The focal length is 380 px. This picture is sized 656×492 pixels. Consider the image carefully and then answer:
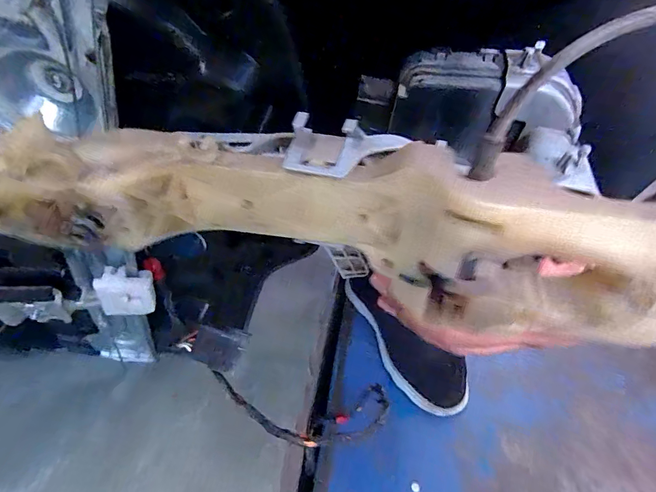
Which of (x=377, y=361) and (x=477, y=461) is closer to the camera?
(x=477, y=461)

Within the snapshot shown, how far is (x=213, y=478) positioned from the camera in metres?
0.441

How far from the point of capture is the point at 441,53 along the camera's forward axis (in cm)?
17.9

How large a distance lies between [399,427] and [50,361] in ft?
1.631

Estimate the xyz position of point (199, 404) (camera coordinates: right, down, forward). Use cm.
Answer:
(-16.6, 20.7, 51.3)

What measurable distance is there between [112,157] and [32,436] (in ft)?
1.666

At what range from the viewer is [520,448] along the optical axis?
0.478 metres

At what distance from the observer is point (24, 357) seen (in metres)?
0.568

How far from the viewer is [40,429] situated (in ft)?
1.618

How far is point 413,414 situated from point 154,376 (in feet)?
1.178

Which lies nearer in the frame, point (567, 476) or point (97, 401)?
point (567, 476)

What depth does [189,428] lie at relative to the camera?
1.603 feet

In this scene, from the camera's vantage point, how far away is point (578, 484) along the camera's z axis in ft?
1.459

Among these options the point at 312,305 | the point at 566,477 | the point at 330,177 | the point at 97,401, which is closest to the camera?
the point at 330,177

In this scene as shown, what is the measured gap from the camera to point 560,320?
0.458 ft

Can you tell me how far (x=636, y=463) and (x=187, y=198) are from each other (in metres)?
0.624

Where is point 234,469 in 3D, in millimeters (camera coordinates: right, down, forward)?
(-106, 257, 449)

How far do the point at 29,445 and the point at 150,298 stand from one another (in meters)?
0.336

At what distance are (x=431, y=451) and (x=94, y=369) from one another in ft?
1.539

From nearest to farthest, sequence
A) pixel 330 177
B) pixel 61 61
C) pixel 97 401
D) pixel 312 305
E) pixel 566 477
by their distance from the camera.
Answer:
1. pixel 330 177
2. pixel 61 61
3. pixel 566 477
4. pixel 97 401
5. pixel 312 305

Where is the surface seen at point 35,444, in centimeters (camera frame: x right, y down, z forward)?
(-34.9, 23.8, 48.0)

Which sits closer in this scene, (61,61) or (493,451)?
(61,61)

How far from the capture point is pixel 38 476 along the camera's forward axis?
44.9cm
